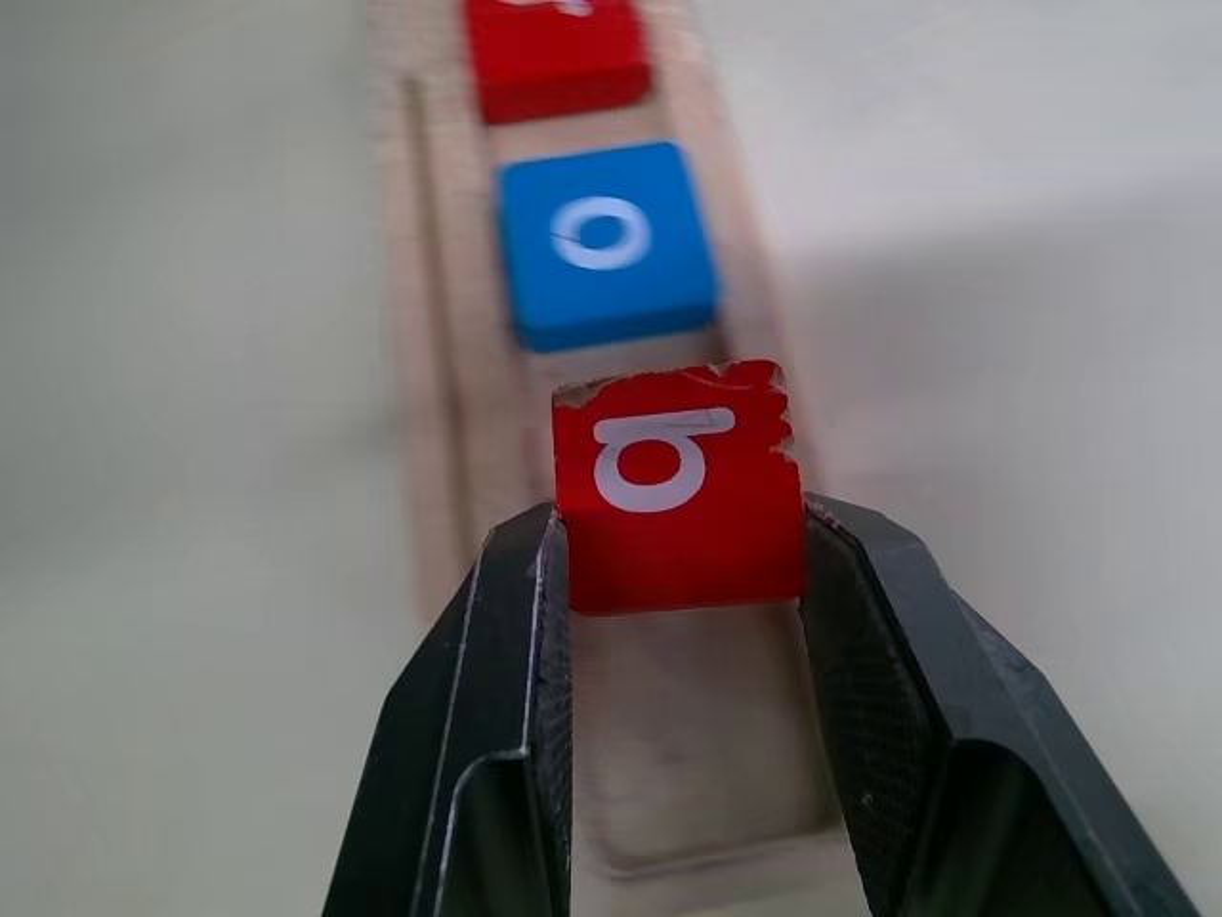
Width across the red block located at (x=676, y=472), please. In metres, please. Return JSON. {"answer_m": 0.030}
